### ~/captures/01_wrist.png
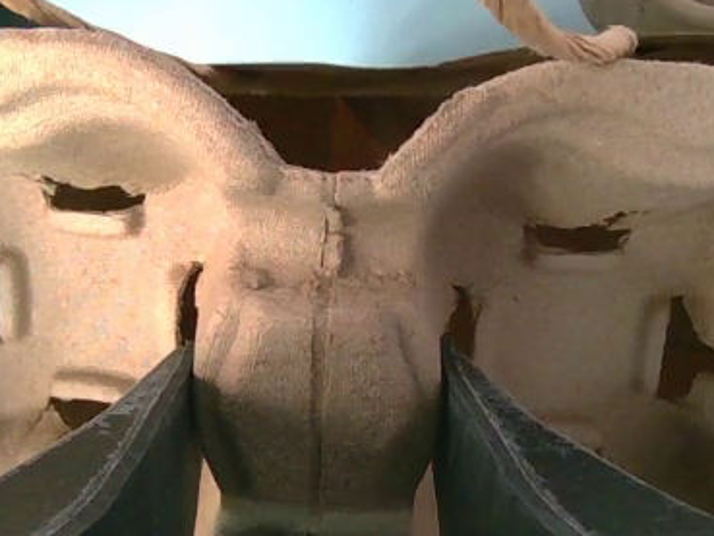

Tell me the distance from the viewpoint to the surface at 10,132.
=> About 125 mm from the camera.
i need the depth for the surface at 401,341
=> The depth is 120 mm.
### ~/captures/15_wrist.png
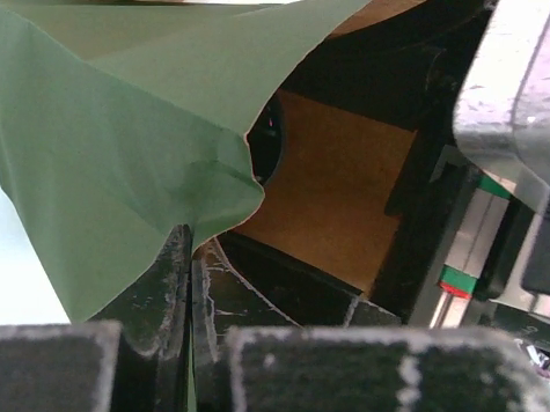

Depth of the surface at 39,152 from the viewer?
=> Looks like 199 mm.
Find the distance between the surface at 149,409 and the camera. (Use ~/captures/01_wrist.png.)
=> The surface at 149,409 sits about 108 mm away.
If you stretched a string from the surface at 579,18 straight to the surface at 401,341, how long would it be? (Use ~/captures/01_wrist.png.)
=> Straight line: 361 mm.
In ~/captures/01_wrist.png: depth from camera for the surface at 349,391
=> It's roughly 121 mm from the lens.
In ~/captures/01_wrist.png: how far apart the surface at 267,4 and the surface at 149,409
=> I get 418 mm.
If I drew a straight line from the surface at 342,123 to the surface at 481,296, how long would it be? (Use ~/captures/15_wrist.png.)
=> I'd say 83 mm.
